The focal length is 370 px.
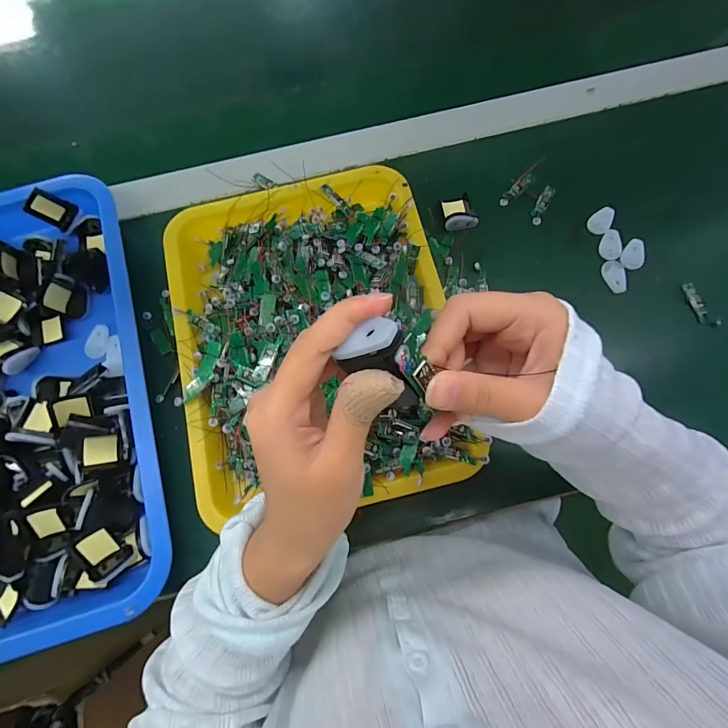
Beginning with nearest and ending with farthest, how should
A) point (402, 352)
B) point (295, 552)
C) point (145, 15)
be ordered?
point (402, 352) < point (295, 552) < point (145, 15)

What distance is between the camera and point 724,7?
91.8 cm

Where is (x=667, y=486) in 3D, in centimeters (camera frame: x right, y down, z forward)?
(16.3, 6.6, 20.1)

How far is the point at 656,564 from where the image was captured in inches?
10.19

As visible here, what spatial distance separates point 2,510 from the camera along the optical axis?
332 millimetres

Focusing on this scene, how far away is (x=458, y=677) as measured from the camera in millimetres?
202

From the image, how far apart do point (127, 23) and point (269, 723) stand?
77.0cm

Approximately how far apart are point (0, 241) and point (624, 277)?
67.9 cm

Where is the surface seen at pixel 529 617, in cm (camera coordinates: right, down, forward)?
(9.8, 15.1, 22.3)

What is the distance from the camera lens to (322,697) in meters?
0.222

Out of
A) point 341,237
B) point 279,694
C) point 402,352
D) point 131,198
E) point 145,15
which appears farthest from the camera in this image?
point 145,15

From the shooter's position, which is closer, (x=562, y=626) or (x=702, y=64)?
(x=562, y=626)

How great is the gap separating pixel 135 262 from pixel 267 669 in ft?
1.396

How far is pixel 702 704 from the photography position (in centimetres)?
16.6

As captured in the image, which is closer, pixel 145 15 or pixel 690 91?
pixel 690 91

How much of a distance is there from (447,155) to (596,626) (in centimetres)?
45.3

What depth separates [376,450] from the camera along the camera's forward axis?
0.322 meters

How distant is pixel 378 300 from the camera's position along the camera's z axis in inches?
6.00

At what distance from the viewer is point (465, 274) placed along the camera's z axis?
1.309 ft

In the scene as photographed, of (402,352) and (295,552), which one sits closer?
(402,352)

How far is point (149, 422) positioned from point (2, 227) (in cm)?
30.4

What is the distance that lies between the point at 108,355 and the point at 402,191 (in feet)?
1.143

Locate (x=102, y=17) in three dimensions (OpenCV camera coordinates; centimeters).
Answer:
(-34.1, -45.3, 48.8)
